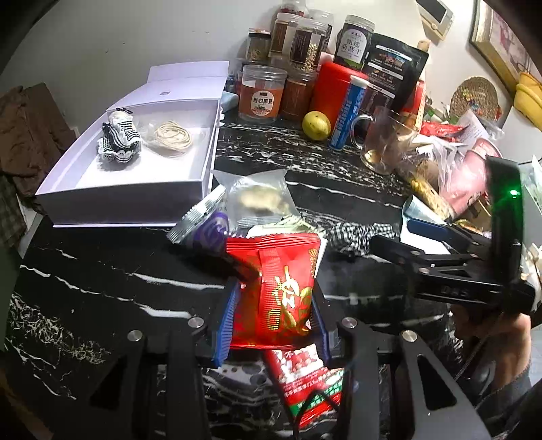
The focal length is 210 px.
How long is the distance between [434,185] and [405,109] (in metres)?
0.16

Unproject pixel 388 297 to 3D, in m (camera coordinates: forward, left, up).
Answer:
(0.188, -0.127, -0.073)

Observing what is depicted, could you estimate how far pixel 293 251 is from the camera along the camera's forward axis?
0.11m

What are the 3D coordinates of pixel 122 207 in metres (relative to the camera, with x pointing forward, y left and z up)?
(0.167, 0.145, 0.021)

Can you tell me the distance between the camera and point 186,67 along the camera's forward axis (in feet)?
1.28

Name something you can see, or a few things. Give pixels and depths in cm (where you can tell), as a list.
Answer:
- purple-and-silver packet (203, 227): 15.1 cm
- black marble counter (102, 287): 14.1 cm
- clear packet (257, 200)
- black-and-white checked cloth (362, 237): 20.1 cm
- blue tube (347, 111): 29.4 cm
- red snack packet (277, 287): 9.1 cm

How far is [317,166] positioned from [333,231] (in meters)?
0.15

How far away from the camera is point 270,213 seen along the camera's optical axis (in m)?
0.22

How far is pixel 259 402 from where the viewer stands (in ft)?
0.38

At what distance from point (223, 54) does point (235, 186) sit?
48.9 cm

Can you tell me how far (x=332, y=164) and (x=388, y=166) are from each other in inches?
4.48

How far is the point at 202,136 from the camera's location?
0.30 m

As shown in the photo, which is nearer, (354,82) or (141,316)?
(141,316)

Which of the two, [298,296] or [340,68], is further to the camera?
[340,68]

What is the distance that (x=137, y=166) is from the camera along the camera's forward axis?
0.24 meters

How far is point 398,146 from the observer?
0.943 feet

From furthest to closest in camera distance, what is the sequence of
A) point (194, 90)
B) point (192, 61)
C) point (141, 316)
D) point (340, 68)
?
point (192, 61) → point (194, 90) → point (340, 68) → point (141, 316)

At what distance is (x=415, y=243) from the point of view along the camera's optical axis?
241mm
